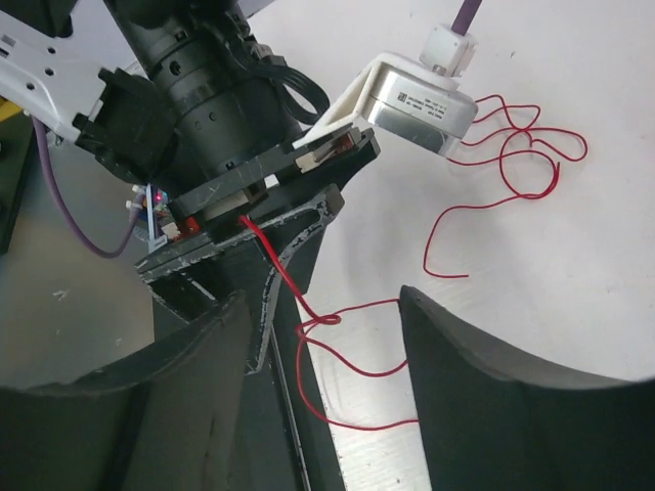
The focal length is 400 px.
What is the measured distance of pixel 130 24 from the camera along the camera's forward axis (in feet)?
0.588

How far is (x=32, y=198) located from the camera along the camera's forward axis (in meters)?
0.627

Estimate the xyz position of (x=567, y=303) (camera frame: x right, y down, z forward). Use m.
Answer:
(0.166, 0.036, 0.276)

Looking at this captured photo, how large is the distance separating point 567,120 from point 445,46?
22.6 centimetres

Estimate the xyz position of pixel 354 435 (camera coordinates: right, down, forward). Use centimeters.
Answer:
(2.0, 14.1, 30.4)

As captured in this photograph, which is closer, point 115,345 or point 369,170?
point 369,170

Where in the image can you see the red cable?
(317, 320)

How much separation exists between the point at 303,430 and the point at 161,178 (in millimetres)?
278

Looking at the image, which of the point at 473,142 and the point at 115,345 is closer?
the point at 473,142

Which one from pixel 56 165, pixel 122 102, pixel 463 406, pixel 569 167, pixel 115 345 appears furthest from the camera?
pixel 56 165

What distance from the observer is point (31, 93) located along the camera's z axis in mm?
305

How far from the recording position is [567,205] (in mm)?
298

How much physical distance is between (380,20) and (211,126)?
0.354 meters

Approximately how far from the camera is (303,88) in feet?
0.597

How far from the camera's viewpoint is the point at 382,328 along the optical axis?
0.324 meters

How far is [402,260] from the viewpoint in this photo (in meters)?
0.338

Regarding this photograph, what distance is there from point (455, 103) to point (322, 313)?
9.15 inches

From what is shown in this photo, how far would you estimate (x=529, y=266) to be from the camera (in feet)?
0.965
